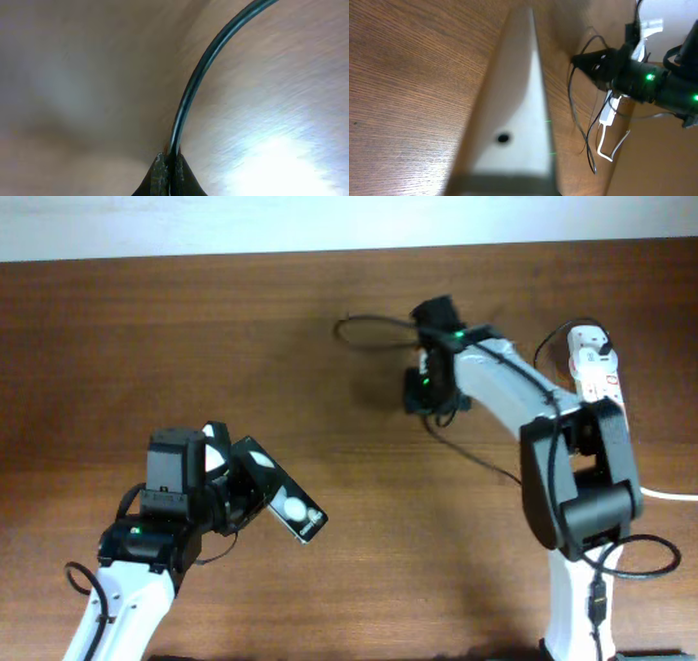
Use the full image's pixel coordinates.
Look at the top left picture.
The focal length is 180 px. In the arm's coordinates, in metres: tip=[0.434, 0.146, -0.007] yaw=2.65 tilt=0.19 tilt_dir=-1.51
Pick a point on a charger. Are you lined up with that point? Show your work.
Charger: pixel (202, 73)
Where the gripper would land: (173, 158)
Offset right in the image ≈ 0.014 m
Offset up in the image ≈ 0.047 m
Image right, in the arm's axes = (cos(yaw), sin(yaw)) = (cos(2.65), sin(2.65)) = (-0.882, 0.472)
Image up, in the arm's axes = (-sin(yaw), cos(yaw)) = (-0.472, -0.882)
Move = offset right × image right + offset up × image up = 0.014 × (-0.882, 0.472) + 0.047 × (-0.472, -0.882) = (-0.035, -0.035) m
Target = tip + move = (0.434, 0.146) + (-0.035, -0.035) = (0.399, 0.111) m
Length of the move = √((-0.035)² + (-0.035)²) = 0.049 m
Lined up (within 0.02 m)? 0.049 ≥ 0.02, so no
